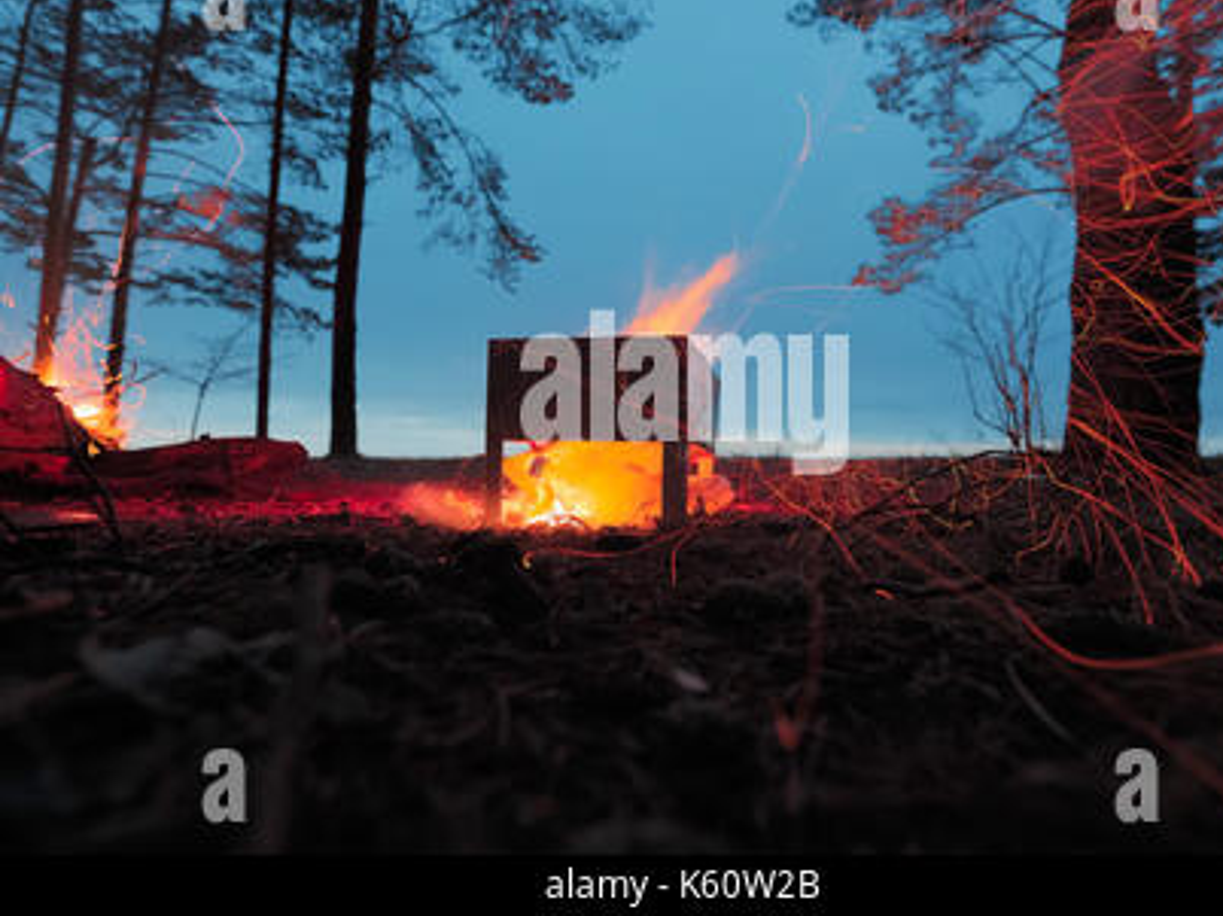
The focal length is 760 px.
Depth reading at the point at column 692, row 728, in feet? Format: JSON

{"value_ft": 3.0}

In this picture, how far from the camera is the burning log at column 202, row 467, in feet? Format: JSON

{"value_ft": 8.9}

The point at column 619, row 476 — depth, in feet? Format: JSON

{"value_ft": 7.8}

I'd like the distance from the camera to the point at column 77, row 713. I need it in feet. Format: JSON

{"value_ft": 2.8}

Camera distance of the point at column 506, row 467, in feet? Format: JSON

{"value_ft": 7.8}

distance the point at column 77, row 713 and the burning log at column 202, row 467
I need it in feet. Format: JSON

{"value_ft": 7.0}

